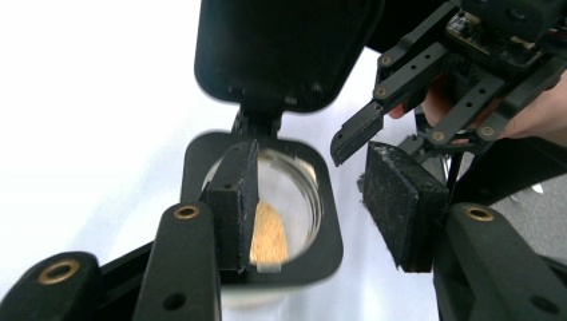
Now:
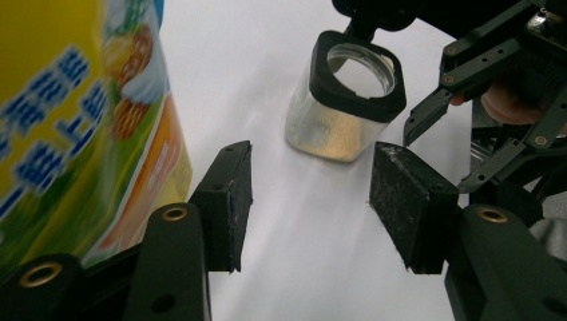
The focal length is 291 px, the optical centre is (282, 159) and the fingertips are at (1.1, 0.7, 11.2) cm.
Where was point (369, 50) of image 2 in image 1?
[278, 152]
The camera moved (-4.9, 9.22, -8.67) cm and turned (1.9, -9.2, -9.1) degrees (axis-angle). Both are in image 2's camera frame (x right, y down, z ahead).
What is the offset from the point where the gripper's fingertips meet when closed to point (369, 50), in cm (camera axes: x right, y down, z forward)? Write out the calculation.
Same point in image 1: (278, 152)
Lens distortion: small
Without the rotation = (278, 152) rotated by (-1.9, 9.2, 9.1) degrees = (325, 165)
Shift in y = 165 − 50 = 115 px
Pixels from centre = 165 − 159 = 6 px
Depth = (focal length × move down − pixels from centre × move ahead) / shift = (291 × 9.22 − 6 × (-8.67)) / 115 = (2683.02 − (-52.02)) / 115 = 2735.04 / 115 = 23.8 cm
Right of the camera ≈ 7.2 cm
Down from the camera ≈ -9.0 cm
From the fingertips = (right, down, depth) − fingertips = (7.2, -9.0, 23.8) − (1.1, 0.7, 11.2) = (6.1, -9.7, 12.6) cm
Would the fingertips close on that exact spot? no
